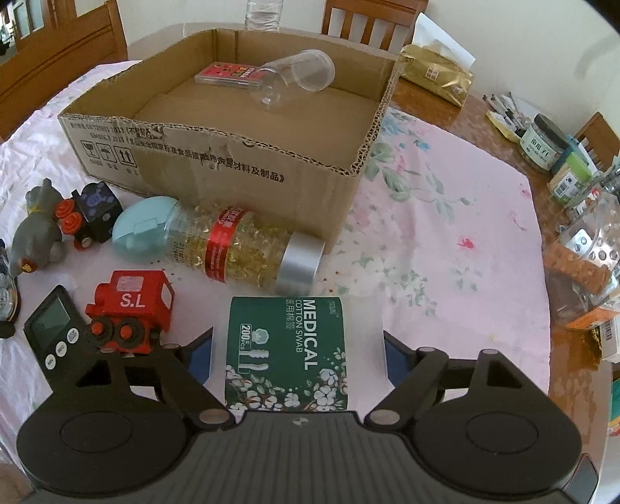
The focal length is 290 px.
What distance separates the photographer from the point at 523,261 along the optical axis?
22.4 cm

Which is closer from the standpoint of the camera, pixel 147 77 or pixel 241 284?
pixel 241 284

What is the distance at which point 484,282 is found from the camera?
20.6cm

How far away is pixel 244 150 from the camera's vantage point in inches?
5.47

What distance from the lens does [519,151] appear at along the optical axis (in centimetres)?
34.1

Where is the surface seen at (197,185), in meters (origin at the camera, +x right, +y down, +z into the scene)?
(-0.067, -0.053, 0.175)

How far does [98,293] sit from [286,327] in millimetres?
118

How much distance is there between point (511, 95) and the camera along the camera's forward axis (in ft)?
2.664

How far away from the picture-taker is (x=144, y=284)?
0.488 feet

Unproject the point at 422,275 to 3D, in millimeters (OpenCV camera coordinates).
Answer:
(92, 7, 203)

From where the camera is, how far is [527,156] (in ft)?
1.070

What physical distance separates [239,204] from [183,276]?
0.061 metres

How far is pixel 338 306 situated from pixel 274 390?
5.1 centimetres

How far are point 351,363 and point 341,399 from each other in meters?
0.052

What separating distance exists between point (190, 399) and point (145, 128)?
0.159 metres

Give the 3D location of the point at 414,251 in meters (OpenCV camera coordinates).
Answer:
(0.089, -0.011, 0.212)

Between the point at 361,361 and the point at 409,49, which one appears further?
the point at 409,49

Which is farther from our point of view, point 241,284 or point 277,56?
point 277,56

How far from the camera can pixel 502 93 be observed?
0.861 meters

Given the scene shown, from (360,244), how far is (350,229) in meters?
0.014

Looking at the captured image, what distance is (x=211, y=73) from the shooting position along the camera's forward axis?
0.282 meters

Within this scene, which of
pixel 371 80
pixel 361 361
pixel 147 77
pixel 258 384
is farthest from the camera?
pixel 371 80

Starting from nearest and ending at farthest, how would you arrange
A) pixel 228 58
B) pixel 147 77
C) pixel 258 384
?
pixel 258 384 → pixel 147 77 → pixel 228 58
